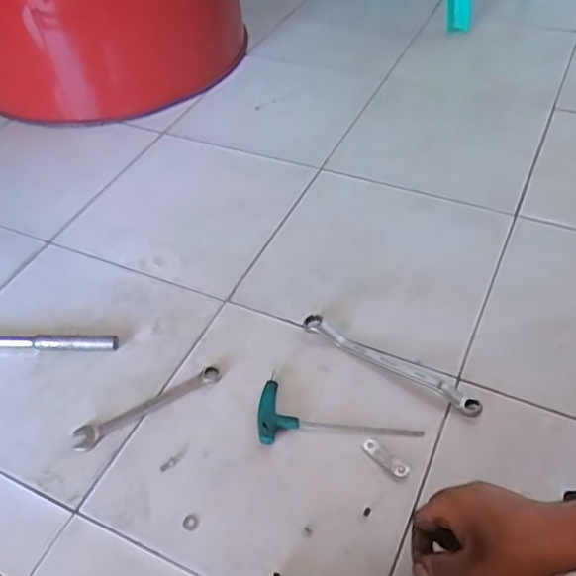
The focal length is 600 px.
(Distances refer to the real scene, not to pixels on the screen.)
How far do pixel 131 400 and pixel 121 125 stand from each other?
0.631 m

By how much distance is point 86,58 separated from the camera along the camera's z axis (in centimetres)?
114.6

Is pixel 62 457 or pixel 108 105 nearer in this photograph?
pixel 62 457

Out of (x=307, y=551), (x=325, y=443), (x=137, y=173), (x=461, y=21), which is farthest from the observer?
(x=461, y=21)

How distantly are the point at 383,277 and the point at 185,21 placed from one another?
2.388 feet

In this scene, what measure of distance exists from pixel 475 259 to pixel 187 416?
0.427 metres

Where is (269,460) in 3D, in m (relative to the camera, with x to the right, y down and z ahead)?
(-0.019, 0.178, 0.615)

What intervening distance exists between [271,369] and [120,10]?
78.7cm

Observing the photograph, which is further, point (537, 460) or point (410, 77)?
point (410, 77)

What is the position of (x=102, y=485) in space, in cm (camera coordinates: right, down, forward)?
(-19.1, 20.3, 61.5)

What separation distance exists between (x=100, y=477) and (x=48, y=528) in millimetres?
65

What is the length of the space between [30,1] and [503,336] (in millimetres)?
947

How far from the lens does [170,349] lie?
0.728 m

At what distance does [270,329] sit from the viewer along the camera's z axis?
0.743 m

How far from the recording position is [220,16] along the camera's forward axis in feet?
4.021

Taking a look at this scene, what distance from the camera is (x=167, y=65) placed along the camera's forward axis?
4.075ft

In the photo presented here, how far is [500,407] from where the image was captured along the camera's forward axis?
2.112 ft

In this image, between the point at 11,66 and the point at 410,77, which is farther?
the point at 410,77

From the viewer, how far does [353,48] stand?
4.375 feet

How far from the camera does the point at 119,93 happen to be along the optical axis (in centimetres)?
123.0

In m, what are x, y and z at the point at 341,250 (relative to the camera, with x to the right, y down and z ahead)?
(0.073, -0.050, 0.811)

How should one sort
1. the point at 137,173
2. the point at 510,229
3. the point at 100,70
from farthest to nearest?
the point at 100,70
the point at 137,173
the point at 510,229

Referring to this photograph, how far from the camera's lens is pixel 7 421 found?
67.4 cm
